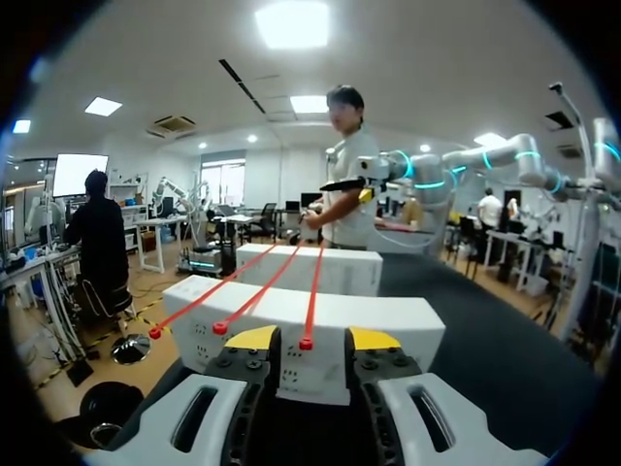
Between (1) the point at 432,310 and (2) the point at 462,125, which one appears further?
(2) the point at 462,125

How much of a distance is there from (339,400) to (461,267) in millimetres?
3940

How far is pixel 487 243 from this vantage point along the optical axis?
297.9 centimetres

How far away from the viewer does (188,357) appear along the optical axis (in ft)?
0.600

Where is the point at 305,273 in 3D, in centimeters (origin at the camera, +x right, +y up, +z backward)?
(-1.8, -6.1, -36.9)

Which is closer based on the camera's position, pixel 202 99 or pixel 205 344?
pixel 205 344

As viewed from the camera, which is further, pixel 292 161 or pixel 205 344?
pixel 292 161

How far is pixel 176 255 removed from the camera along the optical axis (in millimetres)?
3195

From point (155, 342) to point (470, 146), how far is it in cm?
606.2

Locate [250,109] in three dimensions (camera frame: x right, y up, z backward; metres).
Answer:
(-1.087, 2.211, -2.852)

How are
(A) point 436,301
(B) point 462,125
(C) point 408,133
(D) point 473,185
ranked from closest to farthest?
(A) point 436,301 → (B) point 462,125 → (C) point 408,133 → (D) point 473,185

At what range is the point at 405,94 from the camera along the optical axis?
2147mm

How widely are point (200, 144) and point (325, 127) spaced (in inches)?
118.62

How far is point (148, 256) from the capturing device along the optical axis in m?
2.918

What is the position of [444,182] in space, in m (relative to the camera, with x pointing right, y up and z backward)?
(0.428, 0.191, -0.563)

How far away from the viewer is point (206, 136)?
11.738 ft

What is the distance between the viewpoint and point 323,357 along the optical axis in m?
0.155

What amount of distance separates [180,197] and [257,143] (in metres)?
2.926

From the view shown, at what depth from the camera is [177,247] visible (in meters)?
3.750

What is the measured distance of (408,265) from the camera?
70.0 centimetres

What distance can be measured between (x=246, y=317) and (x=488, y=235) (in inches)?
170.46

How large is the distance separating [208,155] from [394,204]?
17.615ft

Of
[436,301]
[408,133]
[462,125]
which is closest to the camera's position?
[436,301]
